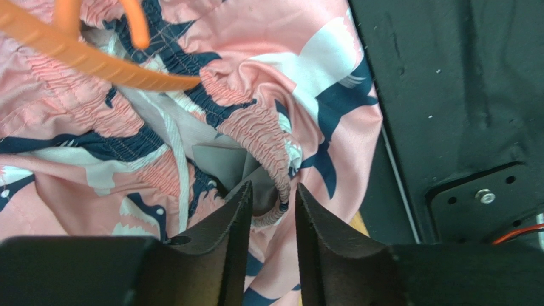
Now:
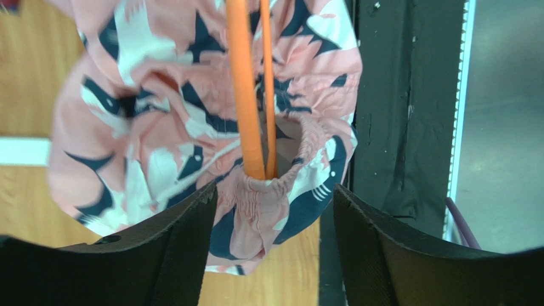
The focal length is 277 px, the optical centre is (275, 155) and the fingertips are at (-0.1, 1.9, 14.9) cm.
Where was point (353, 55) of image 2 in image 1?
out of view
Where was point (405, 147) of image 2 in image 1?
[476, 47]
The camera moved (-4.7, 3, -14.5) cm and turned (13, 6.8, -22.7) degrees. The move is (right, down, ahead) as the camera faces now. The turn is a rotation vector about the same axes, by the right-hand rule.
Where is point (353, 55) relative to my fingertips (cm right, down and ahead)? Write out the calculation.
Match in image 1: out of view, so can't triangulate
Depth: about 28.8 cm
Right of the camera = (x - centre x) * depth / focal length = (353 - 275) * 28.8 / 277 = 8.1 cm
Down from the camera = (y - centre y) * depth / focal length = (55 - 155) * 28.8 / 277 = -10.4 cm
From the fingertips = (right, down, depth) - fingertips = (8.1, -10.4, 28.8) - (-0.1, 1.9, 14.9) = (8.2, -12.3, 13.9) cm
Between the fingers? no
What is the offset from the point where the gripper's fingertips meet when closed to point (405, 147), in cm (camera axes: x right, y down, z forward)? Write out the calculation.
Match in image 1: (476, 47)
Lens distortion: small
With the camera's turn undone = (476, 47) rotated by (-13, -6.8, 22.7) degrees = (437, 188)
Shift in y = 188 - 147 = 41 px
Pixels from centre = 188 - 155 = 33 px
Depth = (focal length * move down - pixels from centre * move ahead) / shift = (277 * 3 - 33 * (-14.5)) / 41 = (831 - (-478.5)) / 41 = 1309.5 / 41 = 31.9 cm
Right of the camera = (x - centre x) * depth / focal length = (405 - 275) * 31.9 / 277 = 15.0 cm
Down from the camera = (y - centre y) * depth / focal length = (147 - 155) * 31.9 / 277 = -0.9 cm
From the fingertips = (right, down, depth) - fingertips = (15.0, -0.9, 31.9) - (-0.1, 1.9, 14.9) = (15.1, -2.8, 17.0) cm
Between the fingers? no
